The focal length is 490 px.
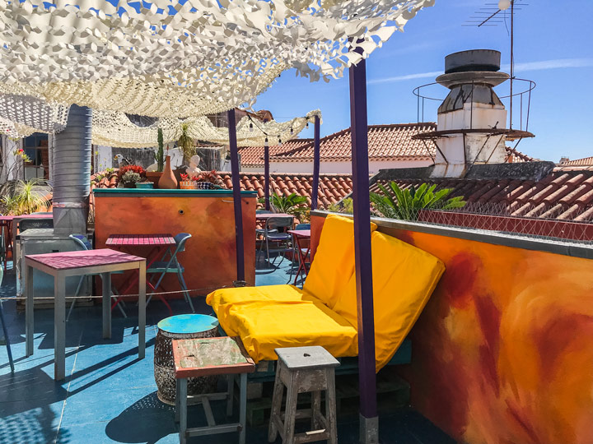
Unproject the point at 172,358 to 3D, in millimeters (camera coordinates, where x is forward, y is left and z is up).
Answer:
(3082, 785, -869)

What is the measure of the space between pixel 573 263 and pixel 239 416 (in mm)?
1995

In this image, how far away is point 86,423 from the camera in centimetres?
284

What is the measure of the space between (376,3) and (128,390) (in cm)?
285

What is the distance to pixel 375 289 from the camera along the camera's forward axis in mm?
3160

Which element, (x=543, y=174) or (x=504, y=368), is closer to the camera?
(x=504, y=368)

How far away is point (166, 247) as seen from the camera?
17.7ft

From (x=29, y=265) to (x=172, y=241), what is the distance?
1.47 m

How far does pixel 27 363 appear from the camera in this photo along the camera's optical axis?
3.76 metres

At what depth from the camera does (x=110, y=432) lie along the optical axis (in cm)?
276

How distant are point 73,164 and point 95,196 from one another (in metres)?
0.43

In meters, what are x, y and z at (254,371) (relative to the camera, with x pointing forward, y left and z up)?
(2.60, 0.23, -0.80)

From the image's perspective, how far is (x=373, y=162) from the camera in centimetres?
2056

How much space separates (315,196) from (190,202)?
4049mm

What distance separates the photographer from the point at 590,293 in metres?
1.91

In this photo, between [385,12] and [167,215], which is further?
[167,215]

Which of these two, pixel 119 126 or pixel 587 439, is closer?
pixel 587 439

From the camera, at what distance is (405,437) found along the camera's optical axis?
108 inches

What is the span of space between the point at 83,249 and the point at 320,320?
2882 millimetres

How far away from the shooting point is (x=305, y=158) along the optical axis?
21.6 m

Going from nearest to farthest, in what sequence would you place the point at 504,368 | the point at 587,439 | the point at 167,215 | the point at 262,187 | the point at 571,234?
the point at 587,439 < the point at 504,368 < the point at 571,234 < the point at 167,215 < the point at 262,187

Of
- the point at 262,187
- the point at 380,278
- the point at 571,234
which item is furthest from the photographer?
the point at 262,187

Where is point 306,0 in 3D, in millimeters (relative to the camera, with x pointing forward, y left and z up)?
(2086, -44, 952)
